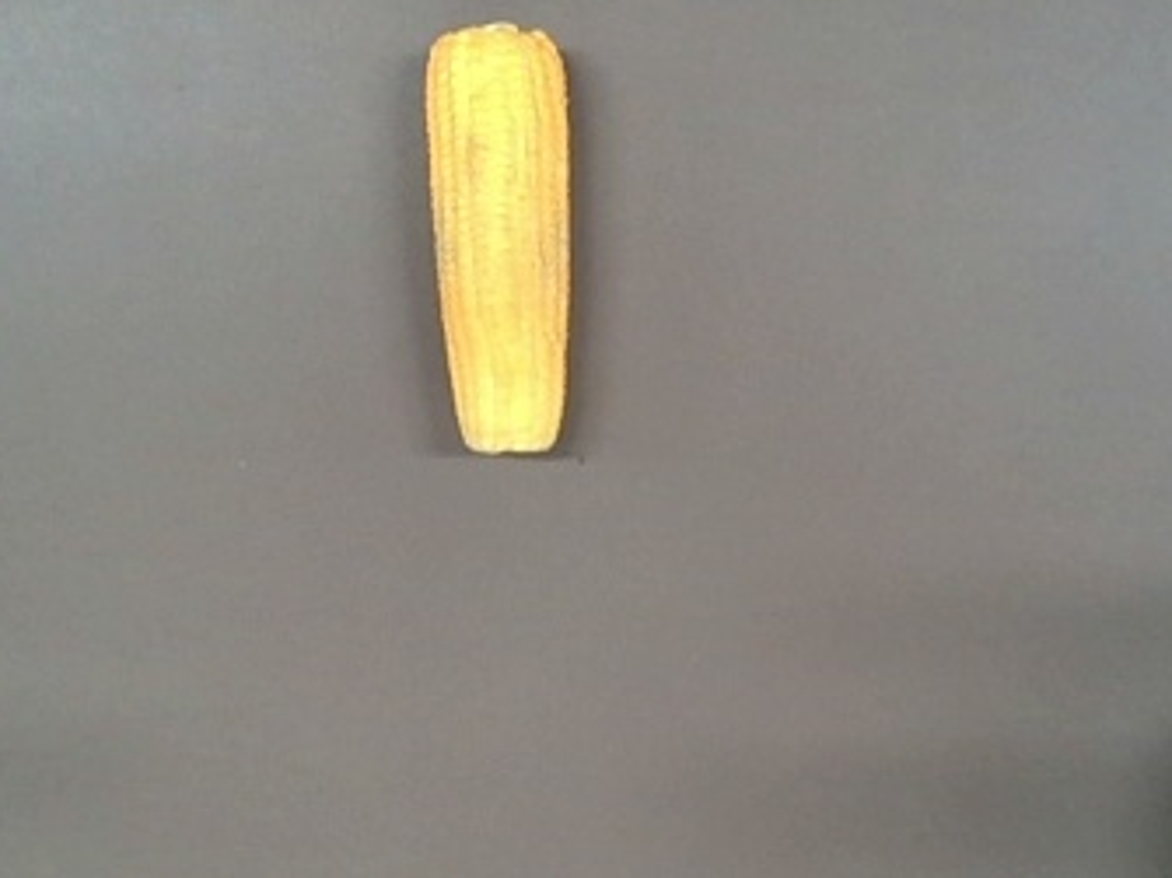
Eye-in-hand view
[request] Planning a pinch grasp on the ribbed yellow corn: how wide is it? Roughly is fine.
[reply] roughly 5cm
[request] depth from camera for the ribbed yellow corn
Roughly is fine.
[reply] Its depth is about 48cm.
[request] Along its longest axis, how long is the ribbed yellow corn? Roughly is fine.
[reply] Somewhere around 15cm.
